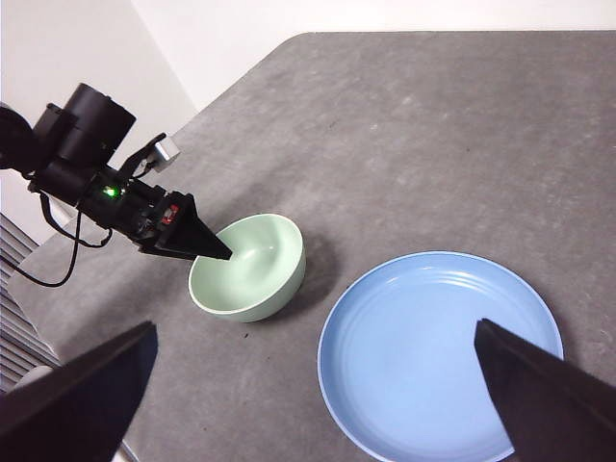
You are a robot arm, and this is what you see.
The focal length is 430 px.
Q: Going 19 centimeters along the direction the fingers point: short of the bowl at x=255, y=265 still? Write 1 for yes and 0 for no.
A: 1
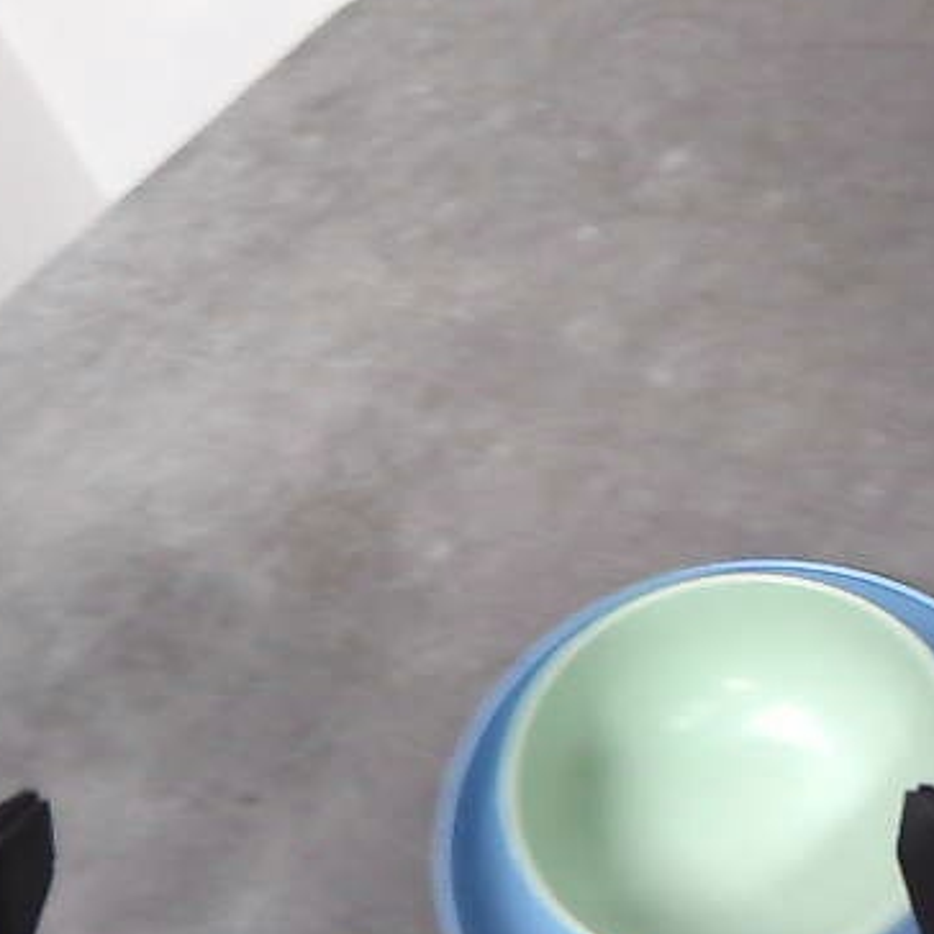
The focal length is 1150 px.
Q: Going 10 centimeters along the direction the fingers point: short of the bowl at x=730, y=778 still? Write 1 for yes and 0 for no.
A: 1
